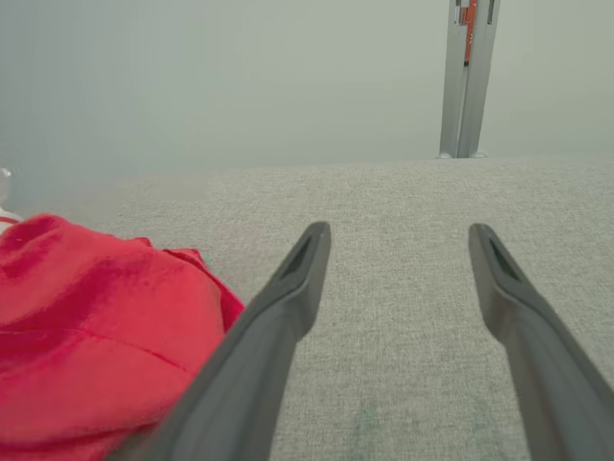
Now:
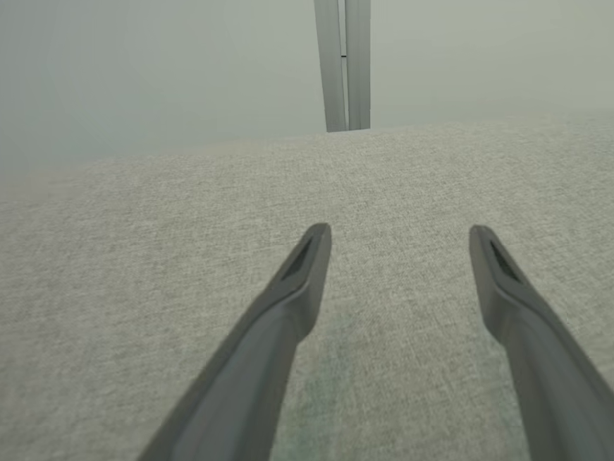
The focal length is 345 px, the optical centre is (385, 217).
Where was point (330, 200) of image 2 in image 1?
[485, 214]
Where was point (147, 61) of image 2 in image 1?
[312, 88]
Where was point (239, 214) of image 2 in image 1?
[426, 217]
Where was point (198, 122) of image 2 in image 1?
[340, 137]
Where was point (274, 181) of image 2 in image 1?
[441, 197]
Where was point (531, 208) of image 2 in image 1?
out of view
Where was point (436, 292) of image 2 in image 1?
[567, 281]
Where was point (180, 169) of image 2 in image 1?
[371, 181]
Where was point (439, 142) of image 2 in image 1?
[560, 176]
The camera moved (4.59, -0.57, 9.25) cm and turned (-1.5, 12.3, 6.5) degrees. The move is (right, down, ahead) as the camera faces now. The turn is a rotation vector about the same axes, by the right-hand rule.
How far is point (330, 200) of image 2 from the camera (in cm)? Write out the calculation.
In image 1: (485, 214)
Lens distortion: small
Corrected for the turn = (485, 214) rotated by (1.5, -12.3, -6.5) degrees = (407, 198)
Parallax in x = 407 - 330 = 77 px
Pixels from centre = 407 - 385 = 22 px
Depth = (focal length · move right - pixels from centre · move ahead) / parallax = (345 · 4.59 - 22 · 9.25) / 77 = (1583.55 - 203.5) / 77 = 1380.05 / 77 = 17.9 cm
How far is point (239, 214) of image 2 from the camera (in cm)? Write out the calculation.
In image 1: (426, 217)
Lens distortion: small
Corrected for the turn = (426, 217) rotated by (1.5, -12.3, -6.5) degrees = (351, 208)
Parallax in x = 351 - 239 = 112 px
Pixels from centre = 351 - 385 = -34 px
Depth = (focal length · move right - pixels from centre · move ahead) / parallax = (345 · 4.59 - (-34) · 9.25) / 112 = (1583.55 - (-314.5)) / 112 = 1898.05 / 112 = 16.9 cm
